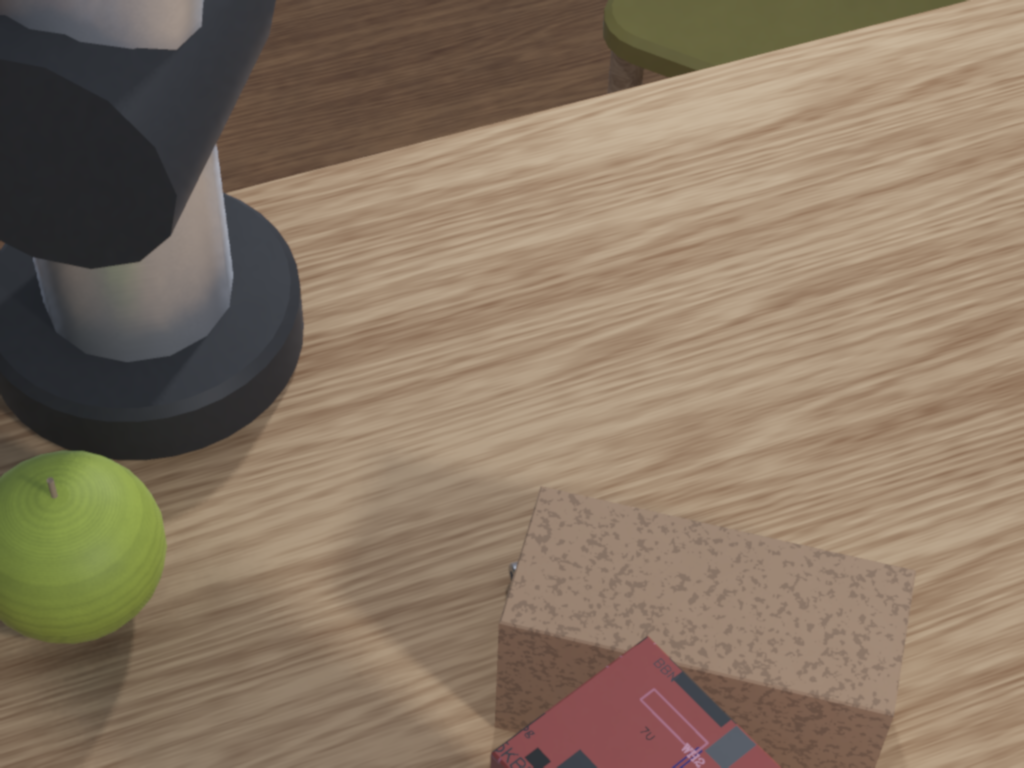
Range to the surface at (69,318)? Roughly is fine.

0.81 m

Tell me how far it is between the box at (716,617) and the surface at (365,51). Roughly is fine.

1.59 m

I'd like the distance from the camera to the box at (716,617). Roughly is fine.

0.70 m

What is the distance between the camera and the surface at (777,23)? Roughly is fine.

1.57 m

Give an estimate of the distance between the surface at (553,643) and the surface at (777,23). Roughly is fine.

0.97 m

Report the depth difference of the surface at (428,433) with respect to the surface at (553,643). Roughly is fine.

0.15 m

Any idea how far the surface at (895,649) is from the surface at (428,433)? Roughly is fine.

0.24 m

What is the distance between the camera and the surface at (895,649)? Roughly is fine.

0.69 m

